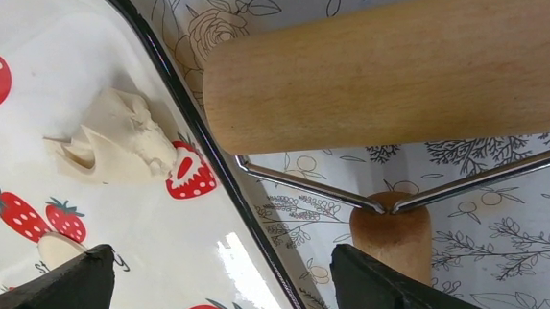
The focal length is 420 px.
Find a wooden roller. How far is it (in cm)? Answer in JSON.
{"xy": [440, 67], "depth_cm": 10.0}
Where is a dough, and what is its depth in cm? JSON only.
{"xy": [120, 151], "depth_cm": 18.5}
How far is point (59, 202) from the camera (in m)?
0.268
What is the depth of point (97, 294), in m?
0.128
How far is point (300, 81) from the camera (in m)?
0.117
